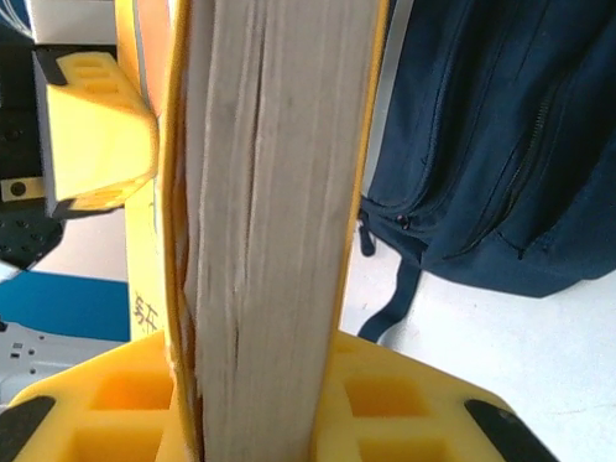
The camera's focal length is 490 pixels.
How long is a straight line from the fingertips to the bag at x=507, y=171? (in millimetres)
197 millimeters

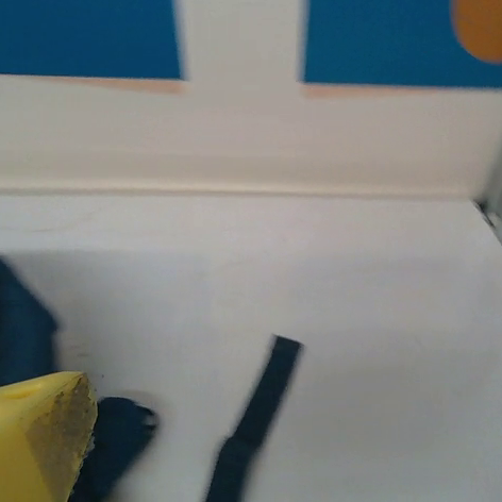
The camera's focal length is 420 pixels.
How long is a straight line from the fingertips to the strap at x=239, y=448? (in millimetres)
208 millimeters

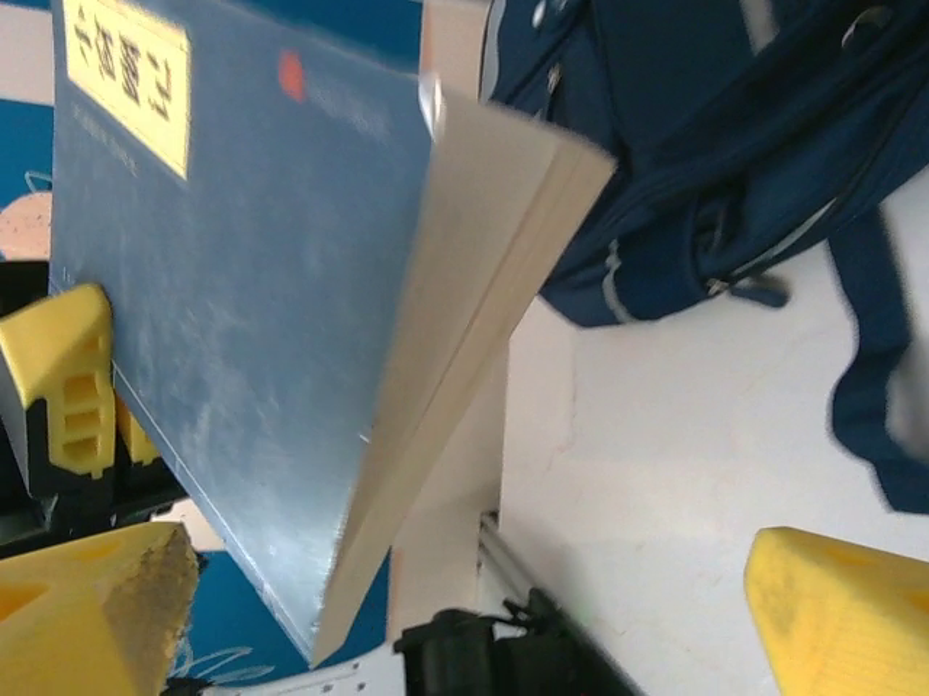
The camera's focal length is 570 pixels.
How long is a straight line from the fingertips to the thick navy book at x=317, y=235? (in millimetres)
59 millimeters

